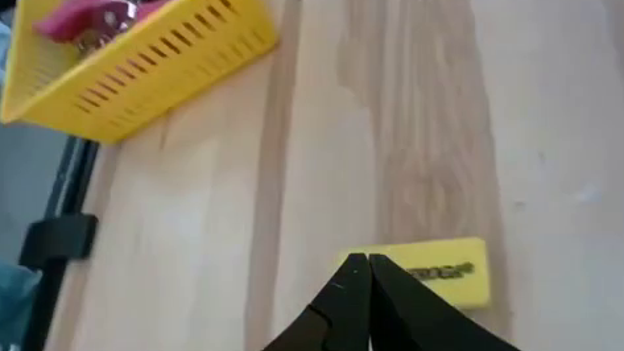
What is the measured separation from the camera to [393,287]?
83 mm

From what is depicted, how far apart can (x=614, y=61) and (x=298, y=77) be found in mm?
134

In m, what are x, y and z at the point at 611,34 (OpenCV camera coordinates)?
(0.109, -0.051, 0.154)

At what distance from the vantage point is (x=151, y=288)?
21.0cm

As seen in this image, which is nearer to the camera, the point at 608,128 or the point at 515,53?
the point at 608,128

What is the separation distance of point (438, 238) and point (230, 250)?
0.095m

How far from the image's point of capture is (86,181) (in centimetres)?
27.1

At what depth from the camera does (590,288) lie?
0.411 ft

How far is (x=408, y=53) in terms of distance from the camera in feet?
0.636

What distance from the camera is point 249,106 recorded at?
0.228 meters

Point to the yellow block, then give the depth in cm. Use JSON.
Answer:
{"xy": [436, 276], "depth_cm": 14.0}

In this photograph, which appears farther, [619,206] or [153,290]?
[153,290]

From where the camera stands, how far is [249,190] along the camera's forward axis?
205 mm

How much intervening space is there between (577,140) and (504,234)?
0.041m

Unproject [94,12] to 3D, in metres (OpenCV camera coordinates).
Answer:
(-0.127, -0.095, 0.259)

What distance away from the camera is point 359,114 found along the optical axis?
193mm

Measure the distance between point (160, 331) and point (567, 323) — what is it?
0.167 meters

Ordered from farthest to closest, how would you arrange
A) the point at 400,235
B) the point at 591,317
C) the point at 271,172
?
1. the point at 271,172
2. the point at 400,235
3. the point at 591,317
